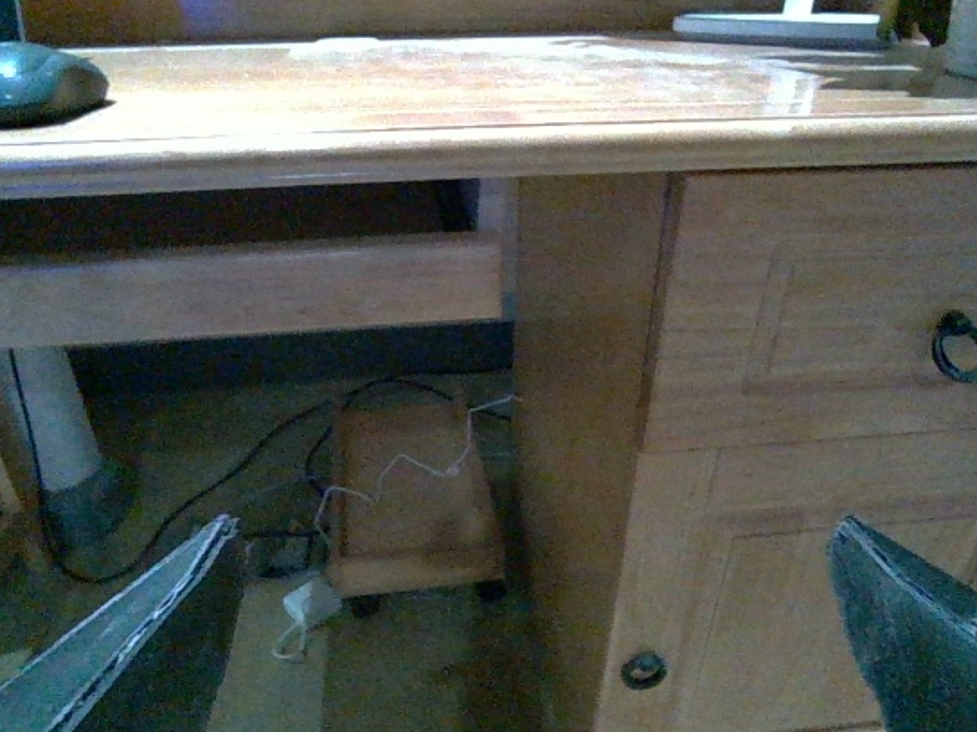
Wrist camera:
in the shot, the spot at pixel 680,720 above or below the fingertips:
Below
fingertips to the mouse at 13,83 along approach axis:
34 centimeters
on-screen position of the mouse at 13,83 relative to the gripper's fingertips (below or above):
Above
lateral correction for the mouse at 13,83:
Left by 26 centimeters
